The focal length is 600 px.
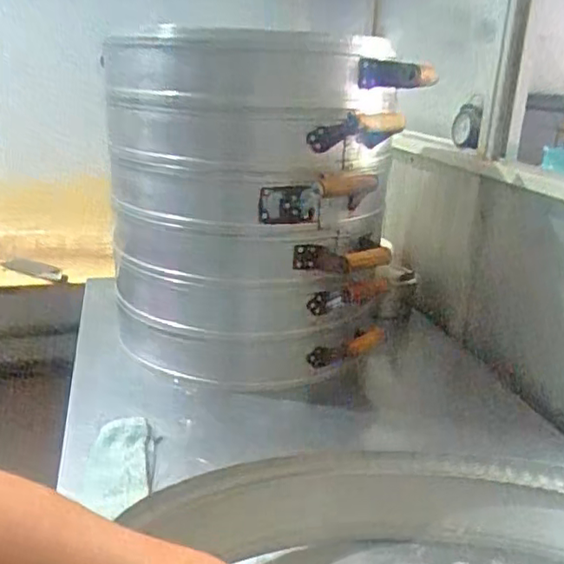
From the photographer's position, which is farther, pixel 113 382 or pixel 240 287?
pixel 113 382

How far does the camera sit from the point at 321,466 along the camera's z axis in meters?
0.72

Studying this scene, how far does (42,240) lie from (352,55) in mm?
1485

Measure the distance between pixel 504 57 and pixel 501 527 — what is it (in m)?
0.82

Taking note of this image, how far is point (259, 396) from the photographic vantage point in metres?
1.06

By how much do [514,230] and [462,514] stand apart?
22.59 inches

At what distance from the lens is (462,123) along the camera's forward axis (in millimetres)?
1300

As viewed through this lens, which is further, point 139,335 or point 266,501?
point 139,335

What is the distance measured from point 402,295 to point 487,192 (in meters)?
0.28

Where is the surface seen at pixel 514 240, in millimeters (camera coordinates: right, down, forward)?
(429, -76, 1115)

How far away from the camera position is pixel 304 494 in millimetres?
723

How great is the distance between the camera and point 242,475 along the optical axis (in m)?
0.70

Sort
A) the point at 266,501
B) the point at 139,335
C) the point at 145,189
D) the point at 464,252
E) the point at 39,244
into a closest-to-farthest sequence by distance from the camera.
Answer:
the point at 266,501
the point at 145,189
the point at 139,335
the point at 464,252
the point at 39,244

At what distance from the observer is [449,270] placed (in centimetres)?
128.1

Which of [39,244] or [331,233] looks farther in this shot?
[39,244]

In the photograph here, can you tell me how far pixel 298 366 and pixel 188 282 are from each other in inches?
9.75

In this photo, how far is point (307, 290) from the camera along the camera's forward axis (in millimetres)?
1028

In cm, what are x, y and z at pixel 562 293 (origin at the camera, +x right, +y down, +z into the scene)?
(49.2, 2.1, 105.8)

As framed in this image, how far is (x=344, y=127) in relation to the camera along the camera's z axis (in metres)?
0.94

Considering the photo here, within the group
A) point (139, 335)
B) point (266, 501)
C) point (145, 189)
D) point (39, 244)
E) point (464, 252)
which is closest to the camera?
point (266, 501)

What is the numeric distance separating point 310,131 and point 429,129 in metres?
0.44

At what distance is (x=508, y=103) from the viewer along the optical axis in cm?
116.3

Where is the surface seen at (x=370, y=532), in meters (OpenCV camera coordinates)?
(0.110, 0.308, 0.743)
